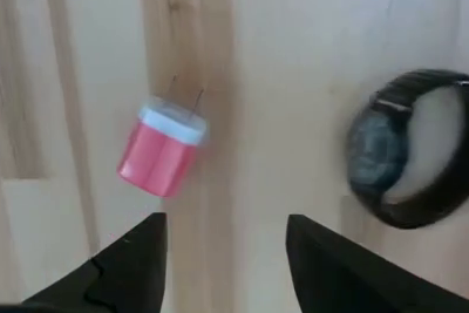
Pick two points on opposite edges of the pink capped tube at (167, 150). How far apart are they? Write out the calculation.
Physical span ≈ 2.9 cm
Opposite edges: (132, 134), (192, 162)
Span in the image = sqrt((192 - 132)^2 + (162 - 134)^2) = 66 px
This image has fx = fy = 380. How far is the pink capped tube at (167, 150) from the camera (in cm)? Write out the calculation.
Depth = focal length * physical span / span in the image = 380 * 2.9 / 66 = 16.7 cm
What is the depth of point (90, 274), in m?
0.069
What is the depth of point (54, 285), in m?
0.065
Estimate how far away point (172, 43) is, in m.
0.174
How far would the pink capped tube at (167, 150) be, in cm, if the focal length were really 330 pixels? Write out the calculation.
Depth = focal length * physical span / span in the image = 330 * 2.9 / 66 = 14.5 cm
